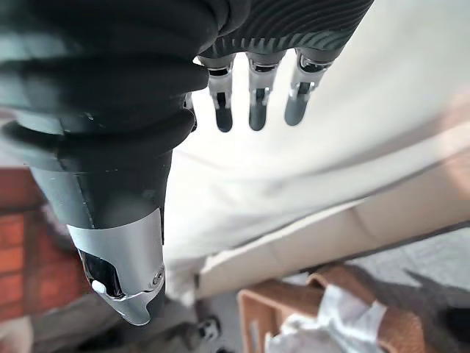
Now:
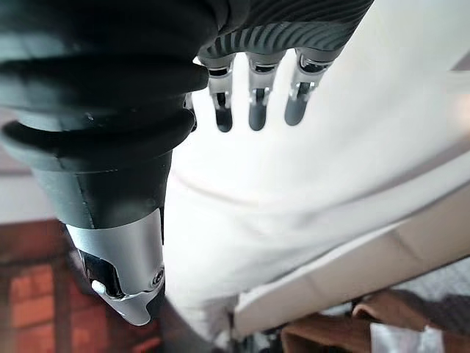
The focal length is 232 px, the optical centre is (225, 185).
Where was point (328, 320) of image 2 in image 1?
[283, 286]
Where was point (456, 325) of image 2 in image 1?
[397, 301]
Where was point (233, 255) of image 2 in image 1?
[203, 218]
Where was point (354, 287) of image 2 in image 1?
[310, 258]
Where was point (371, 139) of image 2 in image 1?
[344, 113]
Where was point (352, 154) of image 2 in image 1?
[325, 126]
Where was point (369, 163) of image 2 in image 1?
[339, 138]
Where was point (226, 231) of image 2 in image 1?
[199, 194]
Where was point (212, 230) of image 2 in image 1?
[186, 192]
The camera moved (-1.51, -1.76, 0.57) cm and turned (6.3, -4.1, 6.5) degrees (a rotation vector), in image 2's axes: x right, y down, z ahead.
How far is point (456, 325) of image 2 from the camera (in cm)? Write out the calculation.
Same point in image 1: (397, 301)
Lens distortion: too large to triangulate
Depth by eye ≈ 49.6 cm
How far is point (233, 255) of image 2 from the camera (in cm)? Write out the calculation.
Same point in image 1: (203, 218)
Lens distortion: small
Without the rotation = (203, 218) rotated by (-6.3, 4.1, -6.5) degrees = (225, 246)
Parallax in y = 246 - 255 = -9 px, too small to triangulate
Depth by eye ≈ 46.9 cm
